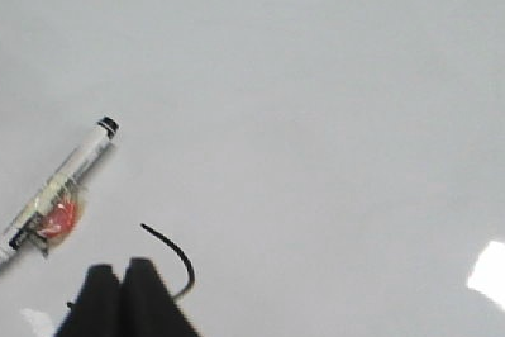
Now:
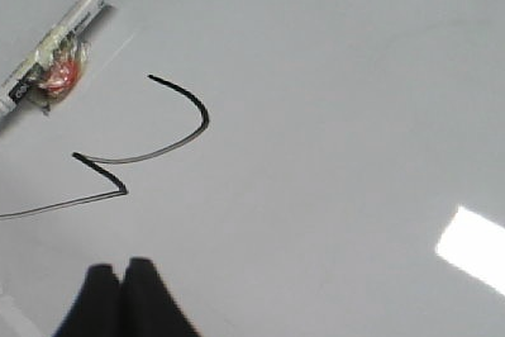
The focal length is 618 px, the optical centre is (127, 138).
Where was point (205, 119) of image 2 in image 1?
[191, 279]
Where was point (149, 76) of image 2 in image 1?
[142, 225]
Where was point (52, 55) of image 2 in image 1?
[51, 202]
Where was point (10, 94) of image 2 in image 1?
[10, 242]
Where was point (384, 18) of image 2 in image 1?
[362, 185]
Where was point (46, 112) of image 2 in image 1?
[45, 254]
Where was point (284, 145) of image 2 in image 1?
[261, 315]
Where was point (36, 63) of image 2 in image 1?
[35, 212]
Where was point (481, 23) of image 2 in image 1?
[455, 201]
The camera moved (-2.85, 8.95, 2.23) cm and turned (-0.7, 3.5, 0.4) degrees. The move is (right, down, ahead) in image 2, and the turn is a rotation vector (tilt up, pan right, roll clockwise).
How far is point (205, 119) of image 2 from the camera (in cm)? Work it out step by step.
Same point in image 1: (191, 279)
Lens distortion: small
With the camera's turn undone = (191, 279) rotated by (0.7, -3.5, -0.4) degrees = (154, 270)
Parallax in y = 270 - 119 = 151 px
Pixels from centre = 270 - 138 = 132 px
Depth = (focal length × move down - pixels from centre × move ahead) / parallax = (618 × 8.95 - 132 × 2.23) / 151 = (5531.1 - 294.36) / 151 = 5236.74 / 151 = 34.7 cm
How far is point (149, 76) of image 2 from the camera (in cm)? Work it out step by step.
Same point in image 1: (142, 225)
Lens distortion: small
With the camera's turn undone = (142, 225) rotated by (0.7, -3.5, -0.4) degrees = (105, 217)
Parallax in y = 217 - 76 = 141 px
Pixels from centre = 217 - 138 = 79 px
Depth = (focal length × move down - pixels from centre × move ahead) / parallax = (618 × 8.95 - 79 × 2.23) / 141 = (5531.1 - 176.17) / 141 = 5354.93 / 141 = 38.0 cm
